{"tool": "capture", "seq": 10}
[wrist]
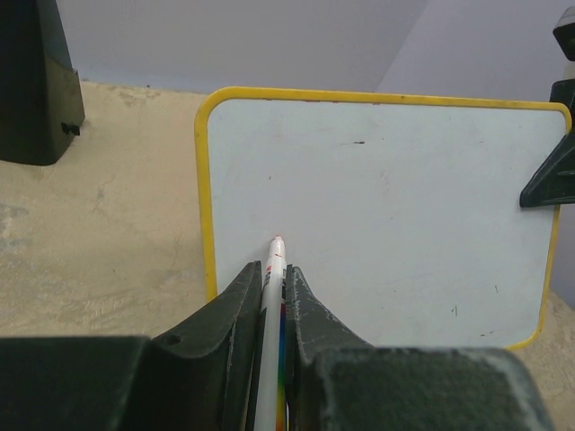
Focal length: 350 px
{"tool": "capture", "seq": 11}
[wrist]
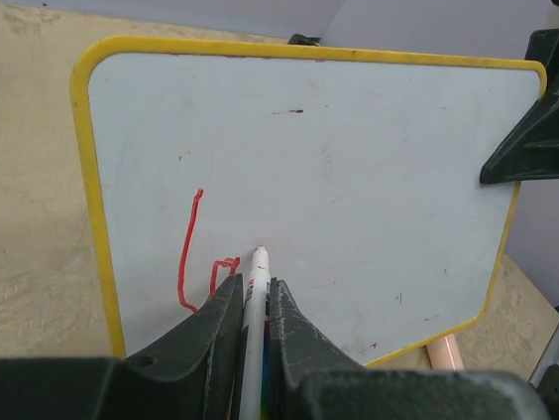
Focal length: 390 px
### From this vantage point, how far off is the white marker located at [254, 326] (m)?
0.118 metres.

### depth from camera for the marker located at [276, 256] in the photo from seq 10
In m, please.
0.164 metres.

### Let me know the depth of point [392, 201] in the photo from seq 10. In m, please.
0.229 metres.

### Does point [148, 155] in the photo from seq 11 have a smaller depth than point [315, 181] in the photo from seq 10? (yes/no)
Yes.

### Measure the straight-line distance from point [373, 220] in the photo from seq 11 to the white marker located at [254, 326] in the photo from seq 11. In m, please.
0.139 metres.

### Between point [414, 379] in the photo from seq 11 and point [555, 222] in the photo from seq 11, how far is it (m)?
0.767 metres.

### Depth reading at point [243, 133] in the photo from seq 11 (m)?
0.179 metres.

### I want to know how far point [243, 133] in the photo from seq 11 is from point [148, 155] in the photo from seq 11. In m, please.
0.044 metres.

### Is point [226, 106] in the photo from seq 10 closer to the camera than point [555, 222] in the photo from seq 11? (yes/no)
Yes.

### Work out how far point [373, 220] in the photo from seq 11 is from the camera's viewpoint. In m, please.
0.238 metres.

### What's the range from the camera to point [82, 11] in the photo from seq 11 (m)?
0.536 metres.

